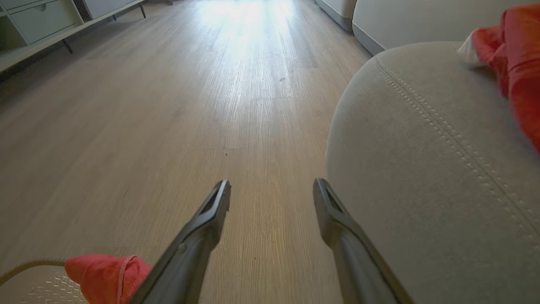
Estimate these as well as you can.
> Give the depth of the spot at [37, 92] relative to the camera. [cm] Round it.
100 cm
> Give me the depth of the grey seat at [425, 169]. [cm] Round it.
18 cm
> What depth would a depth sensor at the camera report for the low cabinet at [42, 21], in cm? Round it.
102 cm
